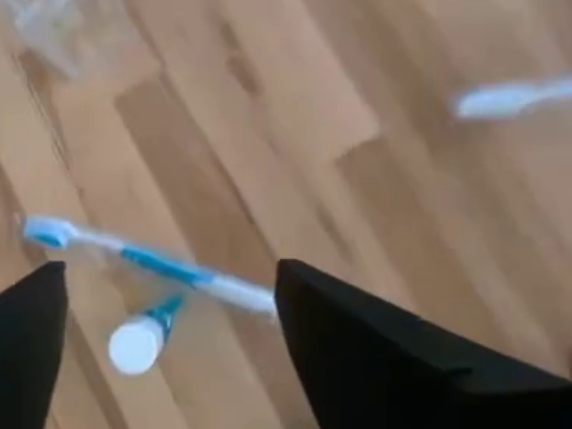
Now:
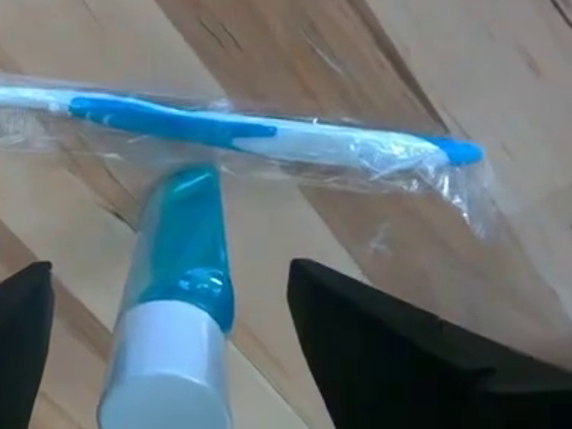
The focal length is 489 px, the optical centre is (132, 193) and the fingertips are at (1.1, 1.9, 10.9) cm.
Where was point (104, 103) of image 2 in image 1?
[135, 251]
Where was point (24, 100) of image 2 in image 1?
[100, 242]
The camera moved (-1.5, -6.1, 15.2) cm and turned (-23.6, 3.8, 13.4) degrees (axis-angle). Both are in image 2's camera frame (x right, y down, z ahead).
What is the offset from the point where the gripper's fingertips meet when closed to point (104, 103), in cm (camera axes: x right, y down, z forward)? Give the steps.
Match in image 1: (135, 251)
Lens distortion: small
Without the rotation = (135, 251) rotated by (23.6, -3.8, -13.4) degrees = (91, 48)
Shift in y = 48 - 103 = -55 px
Pixels from centre = 48 - 193 = -145 px
Depth = (focal length * move down - pixels from centre * move ahead) / shift = (489 * (-6.1) - (-145) * 15.2) / (-55) = (-2982.9 - (-2204)) / (-55) = -778.9 / (-55) = 14.2 cm
Right of the camera = (x - centre x) * depth / focal length = (104 - 132) * 14.2 / 489 = -0.8 cm
Down from the camera = (y - centre y) * depth / focal length = (103 - 193) * 14.2 / 489 = -2.6 cm
From the fingertips = (right, down, depth) - fingertips = (-0.8, -2.6, 14.2) - (1.1, 1.9, 10.9) = (-1.9, -4.5, 3.3) cm
Between the fingers? no
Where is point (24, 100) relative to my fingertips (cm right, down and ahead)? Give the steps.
Match in image 1: (100, 242)
Lens distortion: small
Without the rotation = (100, 242) rotated by (23.6, -3.8, -13.4) degrees = (53, 47)
Shift in y = 47 - 100 = -53 px
Pixels from centre = 47 - 193 = -146 px
Depth = (focal length * move down - pixels from centre * move ahead) / shift = (489 * (-6.1) - (-146) * 15.2) / (-53) = (-2982.9 - (-2219.2)) / (-53) = -763.7 / (-53) = 14.4 cm
Right of the camera = (x - centre x) * depth / focal length = (24 - 132) * 14.4 / 489 = -3.2 cm
Down from the camera = (y - centre y) * depth / focal length = (100 - 193) * 14.4 / 489 = -2.7 cm
From the fingertips = (right, down, depth) - fingertips = (-3.2, -2.7, 14.4) - (1.1, 1.9, 10.9) = (-4.3, -4.6, 3.5) cm
Between the fingers? no
